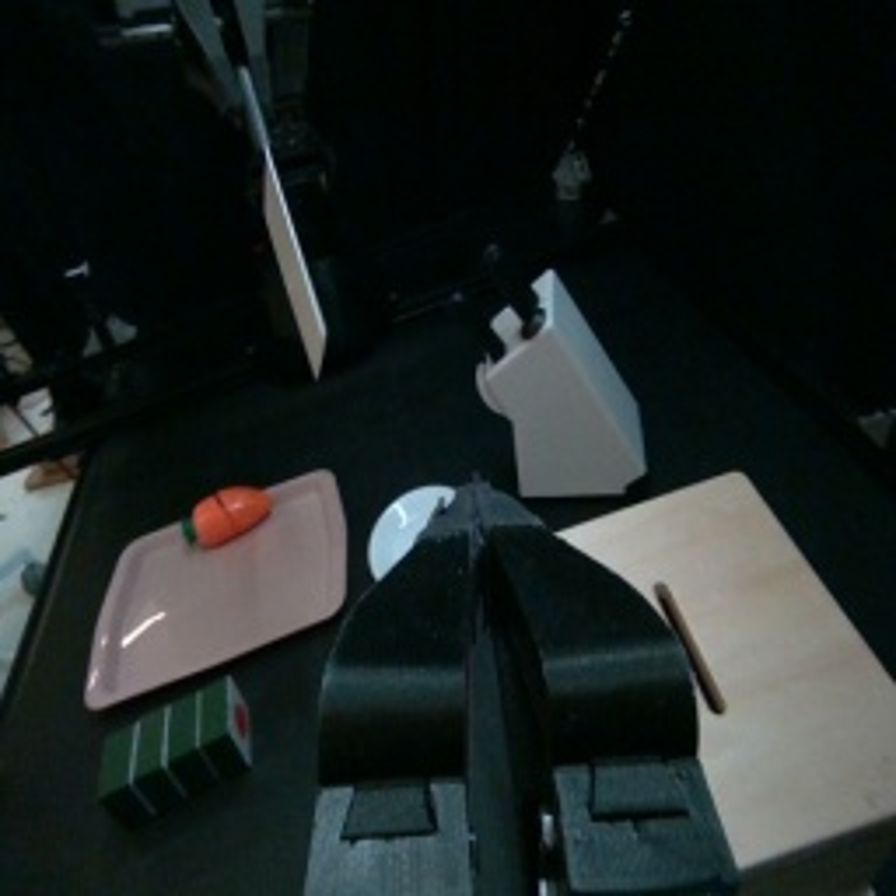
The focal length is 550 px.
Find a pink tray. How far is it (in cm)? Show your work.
Location: (173, 610)
Opposite edges: (96, 632), (344, 537)
Size in the image = sqrt((344 - 96)^2 + (632 - 537)^2) = 266 px
Physical size ≈ 23.0 cm
Distance = focal length * physical size / size in the image = 550 * 23.0 / 266 = 47.6 cm
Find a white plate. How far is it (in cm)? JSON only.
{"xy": [397, 530], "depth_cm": 49.6}
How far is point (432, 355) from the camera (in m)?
0.70
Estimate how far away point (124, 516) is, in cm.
61.6
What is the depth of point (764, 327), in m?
0.59
